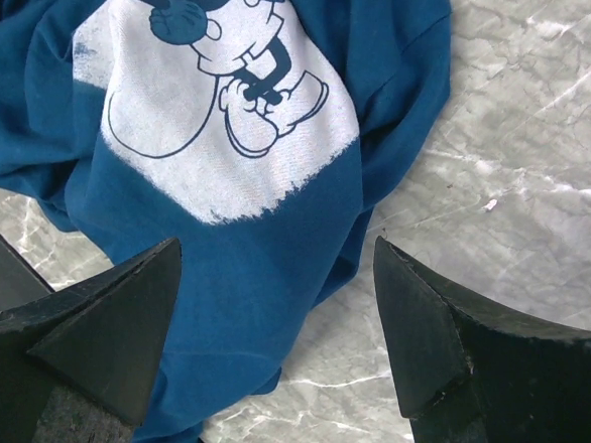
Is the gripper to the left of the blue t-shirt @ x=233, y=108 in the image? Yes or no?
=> no
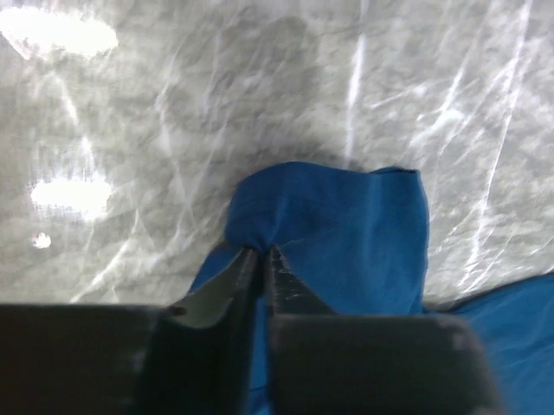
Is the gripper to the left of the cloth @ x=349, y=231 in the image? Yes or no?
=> yes
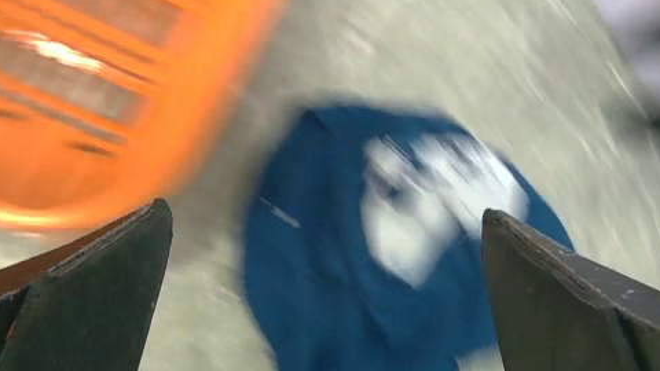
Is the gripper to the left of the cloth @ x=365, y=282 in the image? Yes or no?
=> yes
